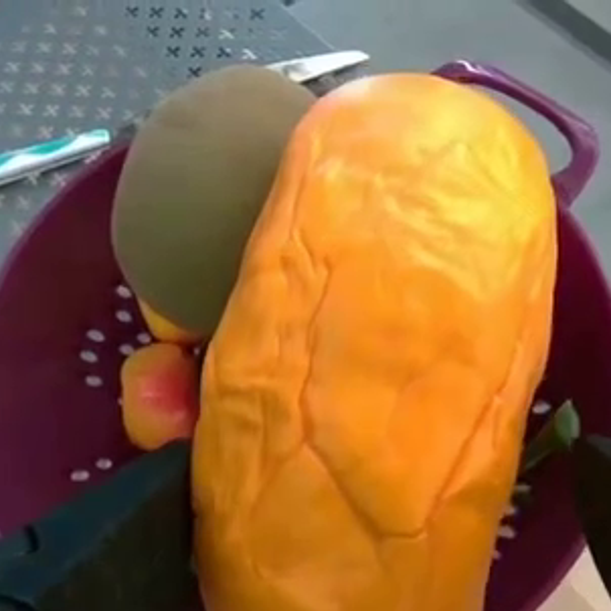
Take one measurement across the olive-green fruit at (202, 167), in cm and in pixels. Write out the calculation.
Real span ~ 6.2 cm
Opposite edges: (143, 302), (248, 65)
Span in pixels = sqrt((248 - 143)**2 + (302 - 65)**2) = 259 px
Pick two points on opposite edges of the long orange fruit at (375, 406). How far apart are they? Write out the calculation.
Real span ~ 4.7 cm
Opposite edges: (205, 363), (521, 444)
Span in pixels = sqrt((521 - 205)**2 + (444 - 363)**2) = 326 px
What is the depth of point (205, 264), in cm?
13.7
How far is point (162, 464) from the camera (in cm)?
9.3
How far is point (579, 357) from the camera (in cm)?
15.8
